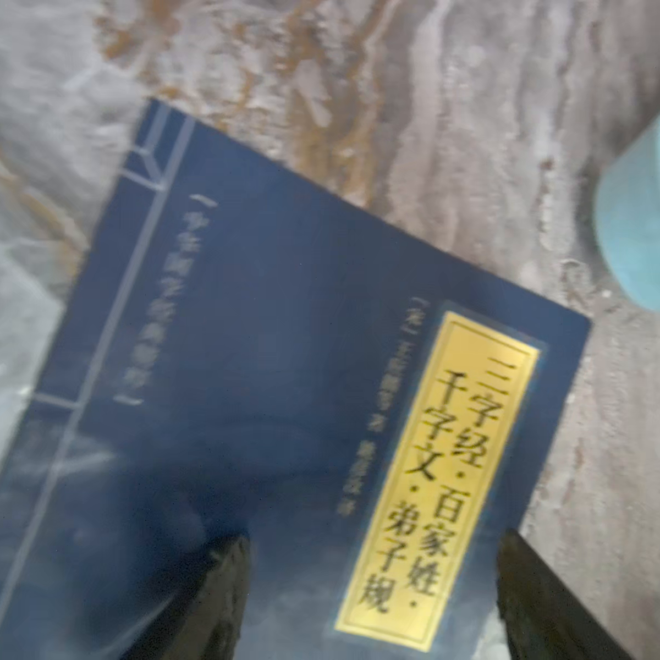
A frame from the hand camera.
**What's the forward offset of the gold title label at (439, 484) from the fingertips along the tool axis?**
0.7 inches

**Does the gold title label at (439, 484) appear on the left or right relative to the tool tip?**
right

